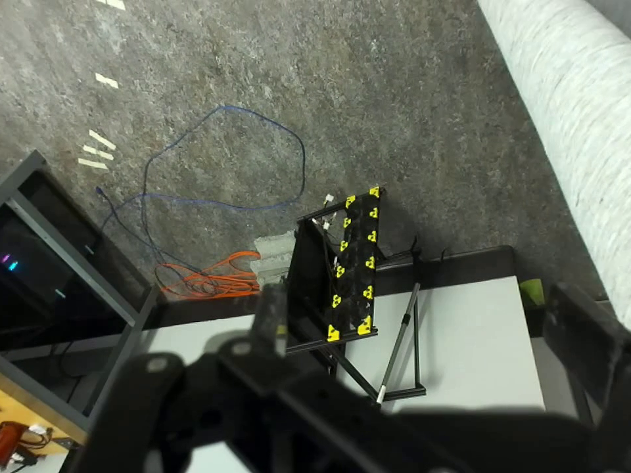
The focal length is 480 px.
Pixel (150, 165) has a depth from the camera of 191cm.
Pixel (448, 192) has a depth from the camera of 177cm.
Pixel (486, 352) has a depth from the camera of 162cm.
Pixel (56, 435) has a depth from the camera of 194cm.
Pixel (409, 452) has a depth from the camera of 7cm.
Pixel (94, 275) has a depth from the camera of 215cm.
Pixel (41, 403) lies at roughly 183cm from the camera.
